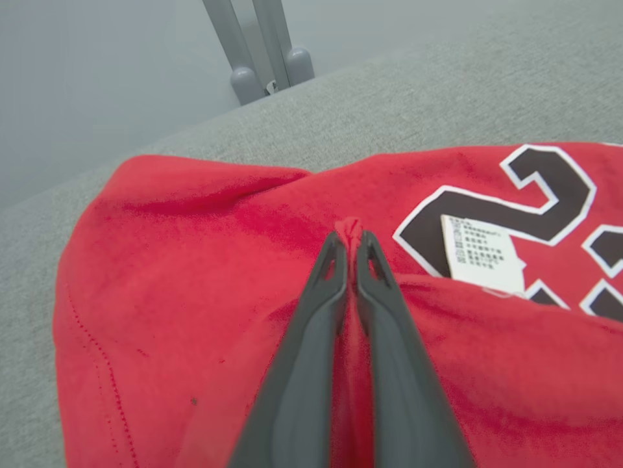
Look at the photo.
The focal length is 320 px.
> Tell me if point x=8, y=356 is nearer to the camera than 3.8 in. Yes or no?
No.
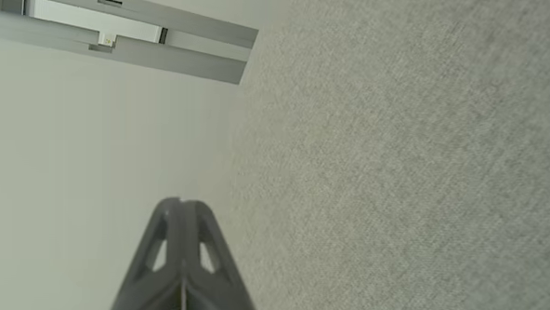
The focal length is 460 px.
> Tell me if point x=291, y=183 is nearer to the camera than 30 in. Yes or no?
Yes.
